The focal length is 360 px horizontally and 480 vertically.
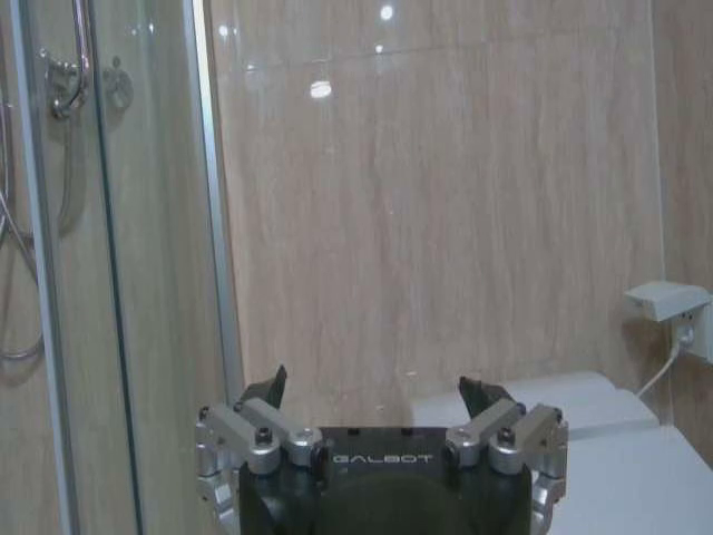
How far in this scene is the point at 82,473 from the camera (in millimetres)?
415

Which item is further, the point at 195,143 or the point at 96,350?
the point at 195,143

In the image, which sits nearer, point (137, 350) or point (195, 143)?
point (137, 350)

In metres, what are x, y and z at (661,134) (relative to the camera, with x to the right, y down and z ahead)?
(0.730, -0.248, 0.864)

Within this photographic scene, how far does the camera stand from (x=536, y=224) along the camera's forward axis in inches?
34.30

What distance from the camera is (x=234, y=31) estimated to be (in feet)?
2.765

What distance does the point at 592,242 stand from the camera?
2.875ft

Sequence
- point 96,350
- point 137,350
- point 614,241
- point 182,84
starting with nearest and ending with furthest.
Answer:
point 96,350 → point 137,350 → point 182,84 → point 614,241

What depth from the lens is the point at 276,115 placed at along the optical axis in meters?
0.845

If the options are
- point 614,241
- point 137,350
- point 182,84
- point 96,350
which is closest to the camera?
point 96,350

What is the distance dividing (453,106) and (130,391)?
0.767m

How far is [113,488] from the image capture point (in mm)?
445

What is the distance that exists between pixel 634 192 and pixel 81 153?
3.617 ft

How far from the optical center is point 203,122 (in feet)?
2.635

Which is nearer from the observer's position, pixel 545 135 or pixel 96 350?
pixel 96 350

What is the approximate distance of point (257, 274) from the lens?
849 millimetres

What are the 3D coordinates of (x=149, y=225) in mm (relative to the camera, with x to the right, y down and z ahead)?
(-339, -56, 589)

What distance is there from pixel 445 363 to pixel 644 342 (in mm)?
490

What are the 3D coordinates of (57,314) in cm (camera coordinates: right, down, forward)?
(-33.3, 3.6, 40.1)

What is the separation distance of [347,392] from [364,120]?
18.77 inches

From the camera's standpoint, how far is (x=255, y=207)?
33.40 inches

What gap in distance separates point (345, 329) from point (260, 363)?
0.208 meters

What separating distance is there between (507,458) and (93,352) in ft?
1.598
